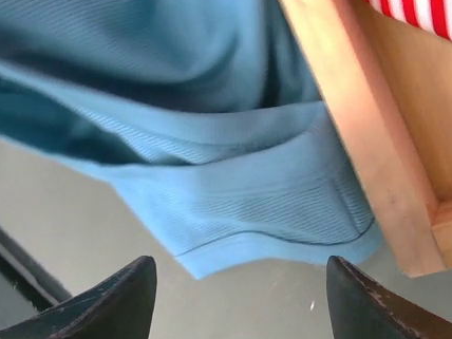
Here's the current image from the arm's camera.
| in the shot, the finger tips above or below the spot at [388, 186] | Below. |
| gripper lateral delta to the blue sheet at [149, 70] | 0.042 metres left. |
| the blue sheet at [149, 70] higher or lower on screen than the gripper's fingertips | Higher. |
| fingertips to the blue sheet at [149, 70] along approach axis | 0.088 metres. |
